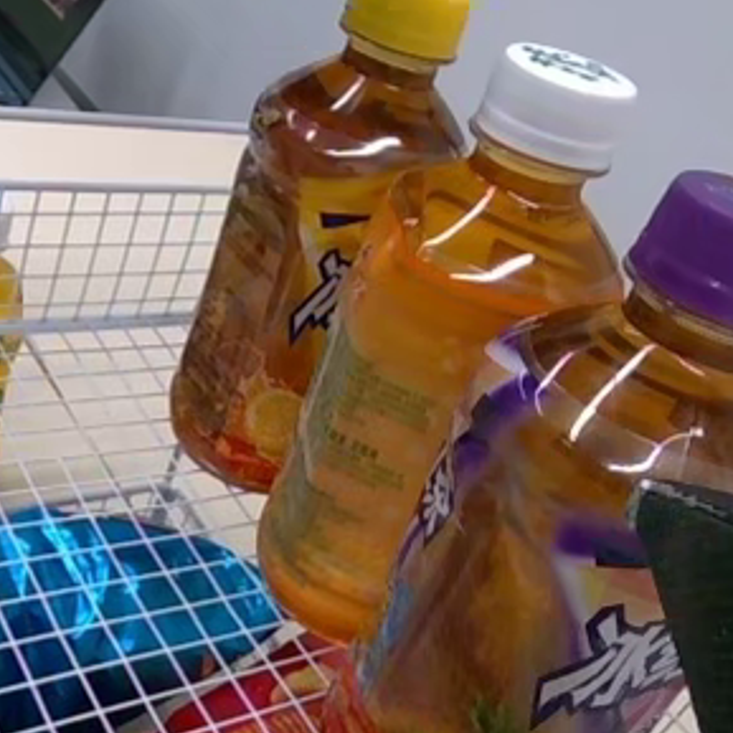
The true width of the white cap at (x=556, y=105) is 1 inch.
The picture puts the white cap at (x=556, y=105) at a depth of 8 inches.
